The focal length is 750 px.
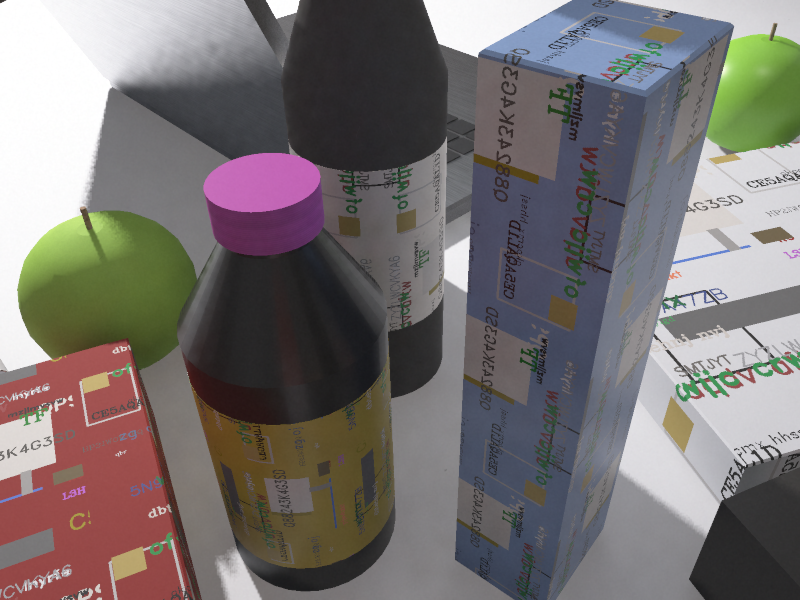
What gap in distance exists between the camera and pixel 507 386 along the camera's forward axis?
201 millimetres

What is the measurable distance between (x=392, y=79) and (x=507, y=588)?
0.577 feet

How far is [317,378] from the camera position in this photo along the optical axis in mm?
200

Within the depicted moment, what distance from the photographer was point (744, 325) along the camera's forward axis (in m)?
0.323

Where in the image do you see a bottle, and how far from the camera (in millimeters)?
[291, 378], 198 millimeters

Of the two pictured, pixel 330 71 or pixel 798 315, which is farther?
pixel 798 315

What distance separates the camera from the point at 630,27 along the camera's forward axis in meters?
0.160

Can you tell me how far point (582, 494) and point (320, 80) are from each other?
0.509ft

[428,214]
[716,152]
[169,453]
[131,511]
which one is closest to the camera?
[131,511]

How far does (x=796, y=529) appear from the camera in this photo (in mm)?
226

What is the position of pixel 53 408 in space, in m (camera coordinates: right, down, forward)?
(-0.125, 0.039, 0.269)

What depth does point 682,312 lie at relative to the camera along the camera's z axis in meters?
0.331

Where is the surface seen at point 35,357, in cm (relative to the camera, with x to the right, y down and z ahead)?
(-17.5, 2.8, 35.9)

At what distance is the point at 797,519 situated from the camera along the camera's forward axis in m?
0.229

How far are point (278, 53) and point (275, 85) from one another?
29 millimetres

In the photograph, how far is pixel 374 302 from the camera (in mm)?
216

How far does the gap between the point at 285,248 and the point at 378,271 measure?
100 mm

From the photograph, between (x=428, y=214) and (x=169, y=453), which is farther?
(x=169, y=453)
